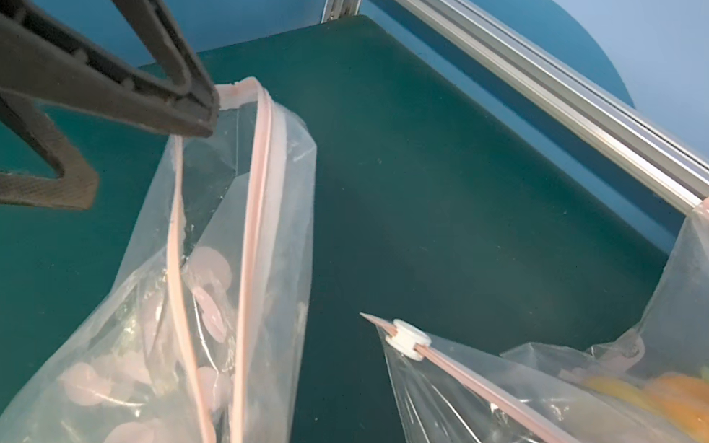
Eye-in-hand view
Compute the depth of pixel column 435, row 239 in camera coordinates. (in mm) about 460 mm
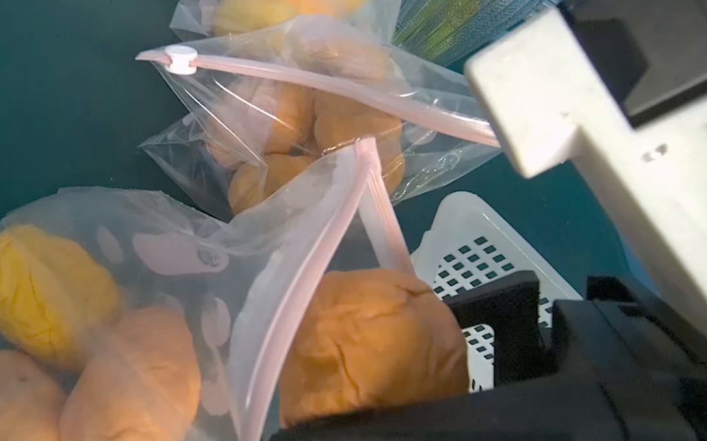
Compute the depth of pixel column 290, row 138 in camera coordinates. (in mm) about 286 mm
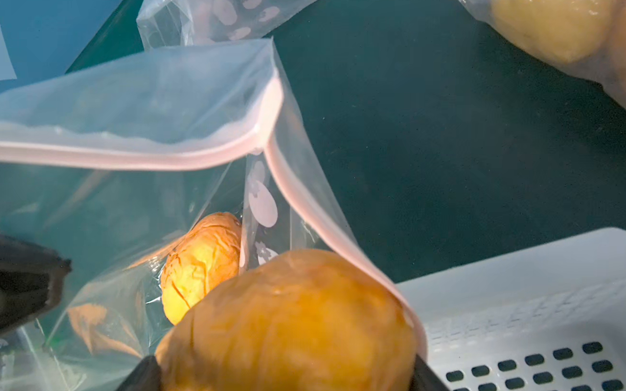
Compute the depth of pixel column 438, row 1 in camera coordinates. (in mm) about 317 mm
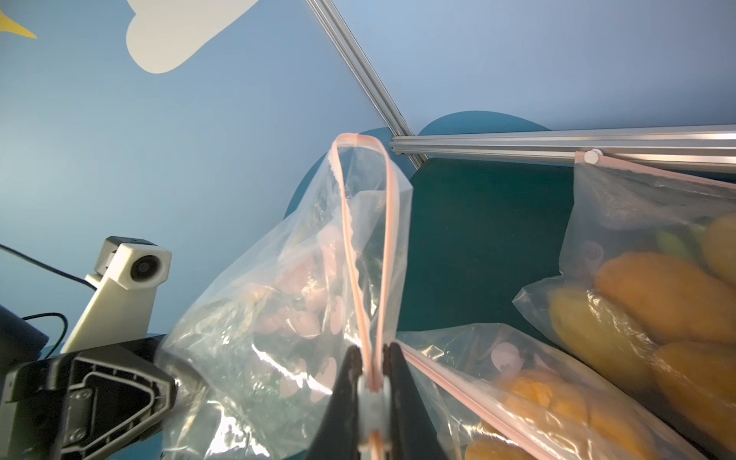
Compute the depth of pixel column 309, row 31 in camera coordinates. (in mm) about 563 mm
